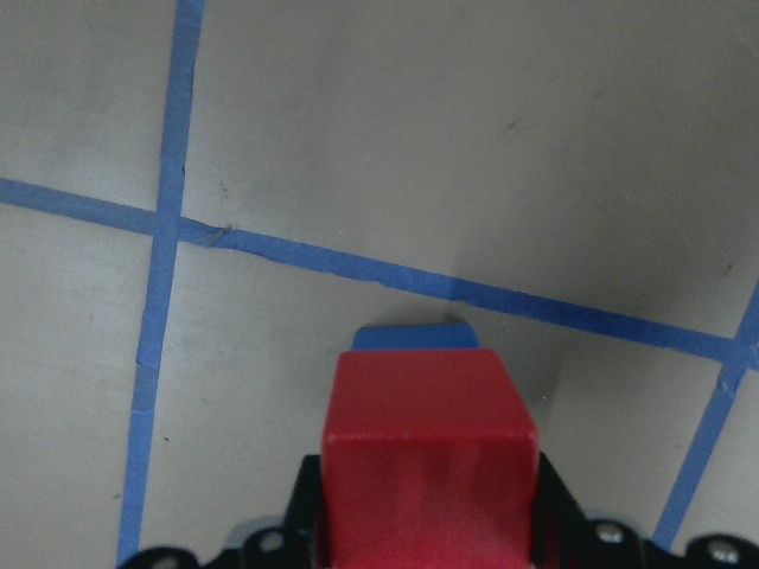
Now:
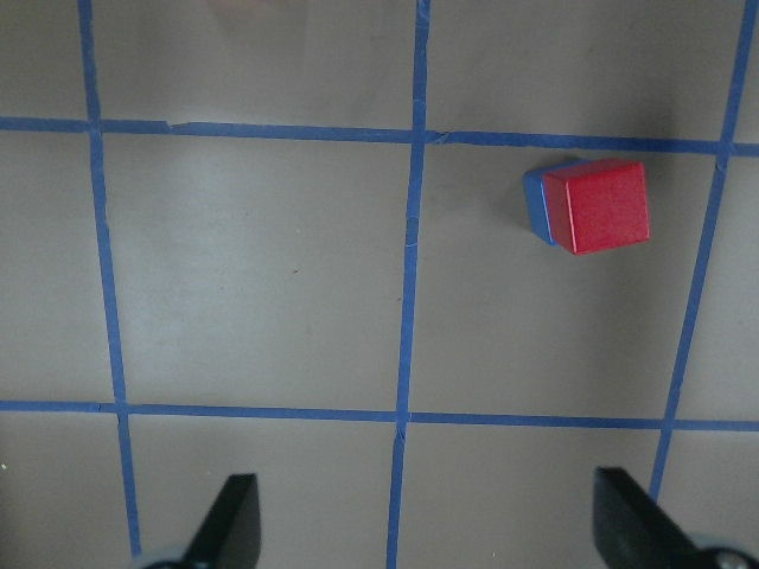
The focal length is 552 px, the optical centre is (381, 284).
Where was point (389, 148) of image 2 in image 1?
[112, 237]
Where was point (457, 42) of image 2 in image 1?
[252, 63]
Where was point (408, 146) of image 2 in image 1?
[148, 239]
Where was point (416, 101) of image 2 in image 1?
[168, 161]
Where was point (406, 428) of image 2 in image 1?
out of view
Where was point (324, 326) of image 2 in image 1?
out of view
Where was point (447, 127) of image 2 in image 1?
[223, 219]
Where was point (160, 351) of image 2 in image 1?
out of view
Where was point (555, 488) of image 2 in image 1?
out of view
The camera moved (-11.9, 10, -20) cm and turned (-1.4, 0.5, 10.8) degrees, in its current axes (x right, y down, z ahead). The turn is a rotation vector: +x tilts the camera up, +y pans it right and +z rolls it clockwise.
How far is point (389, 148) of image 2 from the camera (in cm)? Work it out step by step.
Match in image 1: (112, 237)
Lens distortion: small
Corrected for the turn = (112, 237) rotated by (1.4, -0.5, -10.8) degrees = (100, 275)
Shift in x = 100 - 389 = -289 px
Pixels from centre = 100 - 381 = -281 px
Depth = (focal length × move right - pixels from centre × move ahead) / shift = (552 × (-11.9) - (-281) × (-20)) / (-289) = (-6568.8 - 5620) / (-289) = -12188.8 / (-289) = 42.2 cm
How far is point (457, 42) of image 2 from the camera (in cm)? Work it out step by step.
Match in image 1: (252, 63)
Lens distortion: small
Corrected for the turn = (252, 63) rotated by (1.4, -0.5, -10.8) degrees = (205, 76)
Shift in x = 205 - 457 = -252 px
Pixels from centre = 205 - 381 = -176 px
Depth = (focal length × move right - pixels from centre × move ahead) / shift = (552 × (-11.9) - (-176) × (-20)) / (-252) = (-6568.8 - 3520) / (-252) = -10088.8 / (-252) = 40.0 cm
